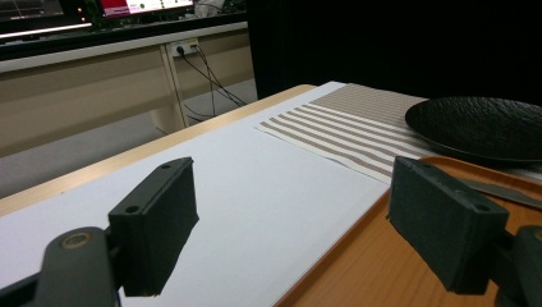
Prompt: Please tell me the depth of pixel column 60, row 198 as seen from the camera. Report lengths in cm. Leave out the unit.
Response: 36.3

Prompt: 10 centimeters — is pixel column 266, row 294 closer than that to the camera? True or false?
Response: false

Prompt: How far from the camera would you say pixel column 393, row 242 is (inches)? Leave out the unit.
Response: 10.1

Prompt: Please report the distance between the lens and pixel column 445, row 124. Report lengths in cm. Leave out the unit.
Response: 43.8

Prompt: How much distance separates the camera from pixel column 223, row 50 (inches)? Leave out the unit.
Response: 67.5

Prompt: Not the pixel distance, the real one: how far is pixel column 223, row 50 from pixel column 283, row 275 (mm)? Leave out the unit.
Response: 1681

